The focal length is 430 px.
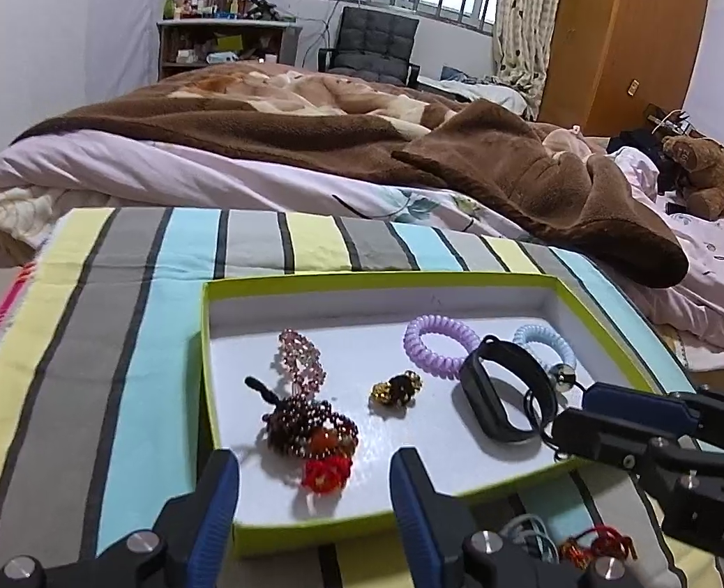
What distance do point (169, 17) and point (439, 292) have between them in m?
2.464

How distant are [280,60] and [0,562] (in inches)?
100.21

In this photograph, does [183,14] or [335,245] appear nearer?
[335,245]

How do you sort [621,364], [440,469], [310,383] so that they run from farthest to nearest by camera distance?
[621,364] > [310,383] > [440,469]

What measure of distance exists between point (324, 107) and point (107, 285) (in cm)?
95.3

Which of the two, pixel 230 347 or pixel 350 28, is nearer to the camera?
pixel 230 347

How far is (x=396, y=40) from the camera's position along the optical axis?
2179mm

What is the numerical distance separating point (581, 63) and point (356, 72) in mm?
1222

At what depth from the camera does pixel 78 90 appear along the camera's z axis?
1350 millimetres

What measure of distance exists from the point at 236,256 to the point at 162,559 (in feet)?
0.876

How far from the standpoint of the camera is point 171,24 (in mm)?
1868

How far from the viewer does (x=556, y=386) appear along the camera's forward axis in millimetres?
264

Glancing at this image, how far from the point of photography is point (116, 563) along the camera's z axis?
0.056 m

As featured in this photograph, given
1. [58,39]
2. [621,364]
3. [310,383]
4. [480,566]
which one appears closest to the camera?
[480,566]

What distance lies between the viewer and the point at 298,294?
0.260 m

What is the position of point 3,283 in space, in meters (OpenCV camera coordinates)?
(-1.048, -0.072, 0.944)

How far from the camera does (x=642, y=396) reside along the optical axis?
0.532ft

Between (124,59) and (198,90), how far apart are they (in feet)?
4.272

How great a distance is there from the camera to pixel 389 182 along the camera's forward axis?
64.8cm

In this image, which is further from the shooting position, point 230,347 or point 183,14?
point 183,14

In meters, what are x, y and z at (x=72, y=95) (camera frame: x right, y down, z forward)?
(-1.128, -0.864, 1.324)

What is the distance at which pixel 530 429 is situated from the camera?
236 millimetres

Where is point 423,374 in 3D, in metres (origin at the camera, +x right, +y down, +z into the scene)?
(0.037, 0.048, 0.254)
